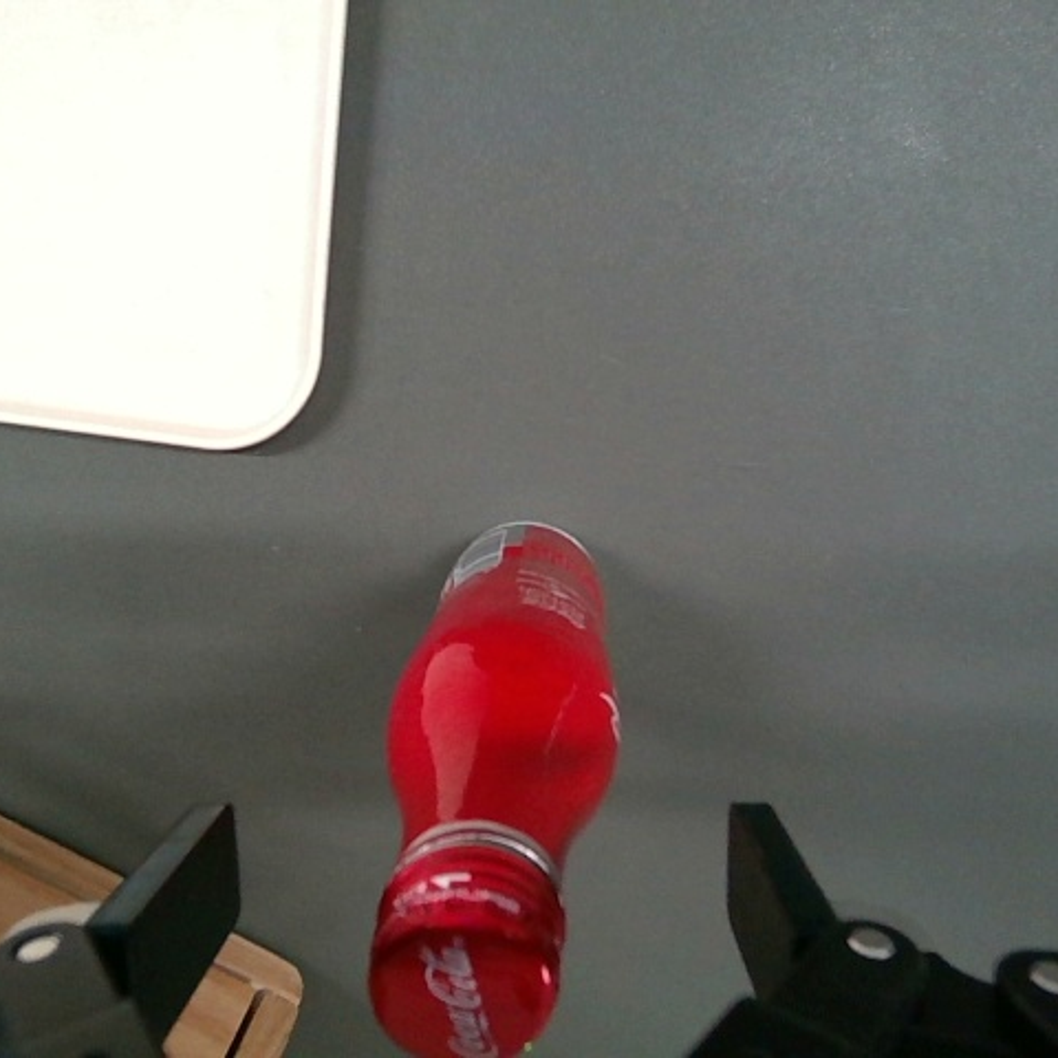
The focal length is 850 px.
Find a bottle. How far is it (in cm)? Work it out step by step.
Pixel: (499, 730)
Edge pixels: (392, 783), (601, 800)
Apparent span = sqrt((601 - 392)**2 + (800 - 783)**2) = 210 px
Real span ~ 4.1 cm
Depth = focal length * real span / apparent span = 850 * 4.1 / 210 = 16.6 cm
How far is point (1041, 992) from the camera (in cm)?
8.7
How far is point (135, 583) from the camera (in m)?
0.293
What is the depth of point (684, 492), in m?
0.283
